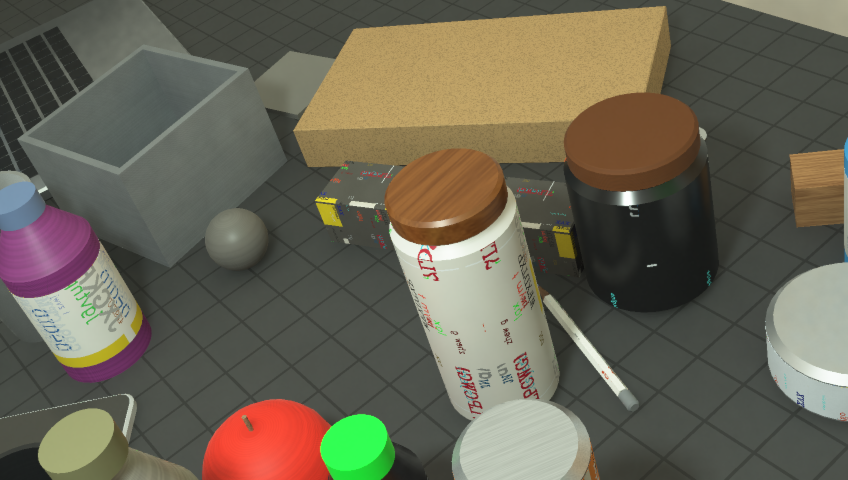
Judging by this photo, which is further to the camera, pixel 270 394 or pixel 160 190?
pixel 160 190

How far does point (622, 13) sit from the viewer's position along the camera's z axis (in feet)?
2.611

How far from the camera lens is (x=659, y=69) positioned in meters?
0.765

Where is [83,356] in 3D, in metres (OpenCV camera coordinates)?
(-0.215, 0.074, 0.677)

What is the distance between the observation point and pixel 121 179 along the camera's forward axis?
28.06 inches

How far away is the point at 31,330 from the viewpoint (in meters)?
0.729

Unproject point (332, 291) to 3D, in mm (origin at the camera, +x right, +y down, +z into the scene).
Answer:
(-60, 34, 700)

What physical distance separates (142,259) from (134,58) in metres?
0.168

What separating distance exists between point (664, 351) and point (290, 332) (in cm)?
23.5

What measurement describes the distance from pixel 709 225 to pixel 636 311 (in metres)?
0.064

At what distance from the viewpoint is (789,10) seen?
1019 mm

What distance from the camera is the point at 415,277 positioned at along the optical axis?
517 millimetres

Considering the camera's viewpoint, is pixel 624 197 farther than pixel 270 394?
No

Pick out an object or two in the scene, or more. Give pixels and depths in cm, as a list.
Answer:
- bottle (69, 287): 64.5 cm

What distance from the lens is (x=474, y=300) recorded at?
0.515 metres

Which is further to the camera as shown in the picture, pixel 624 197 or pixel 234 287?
pixel 234 287

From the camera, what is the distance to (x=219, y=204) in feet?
2.576

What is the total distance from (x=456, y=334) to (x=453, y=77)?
0.306m
